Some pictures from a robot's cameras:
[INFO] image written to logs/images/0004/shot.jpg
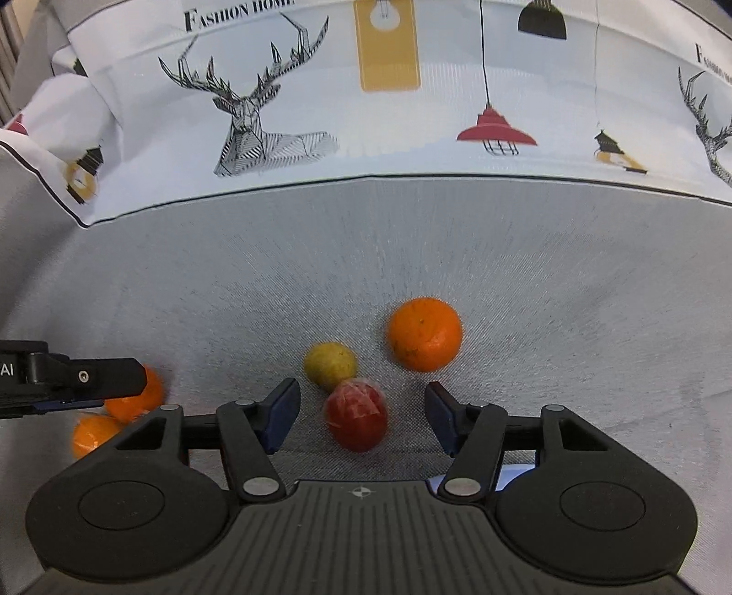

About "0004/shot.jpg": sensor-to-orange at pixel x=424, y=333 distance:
16.6 centimeters
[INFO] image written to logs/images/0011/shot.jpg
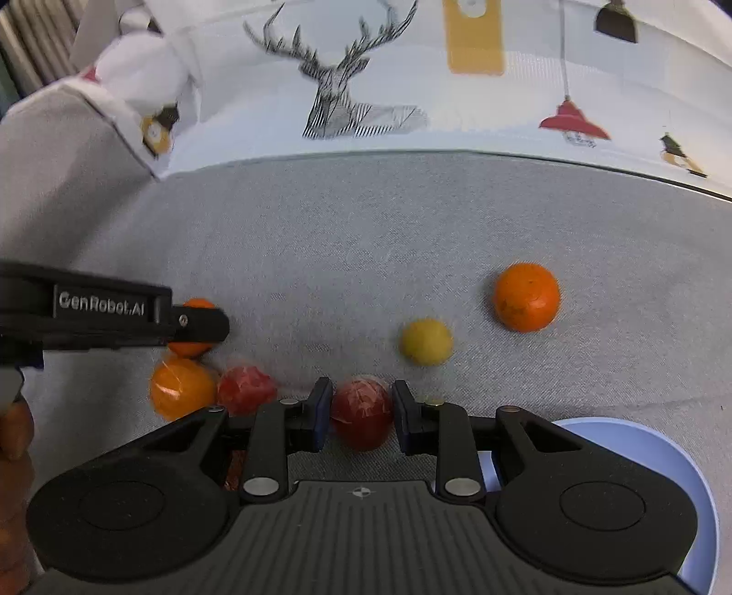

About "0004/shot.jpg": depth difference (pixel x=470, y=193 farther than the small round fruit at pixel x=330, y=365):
7.5 centimeters
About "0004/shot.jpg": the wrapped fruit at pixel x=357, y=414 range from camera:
15.0 centimeters
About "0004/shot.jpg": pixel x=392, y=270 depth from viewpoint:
21.6 centimeters
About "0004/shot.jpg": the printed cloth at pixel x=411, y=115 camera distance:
29.8 centimeters
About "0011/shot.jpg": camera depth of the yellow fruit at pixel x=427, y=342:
17.4 centimeters
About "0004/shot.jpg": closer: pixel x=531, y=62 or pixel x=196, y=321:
pixel x=196, y=321
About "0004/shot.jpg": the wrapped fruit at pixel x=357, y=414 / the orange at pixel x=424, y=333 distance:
5.1 centimeters
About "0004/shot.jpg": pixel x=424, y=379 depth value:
17.7 centimeters
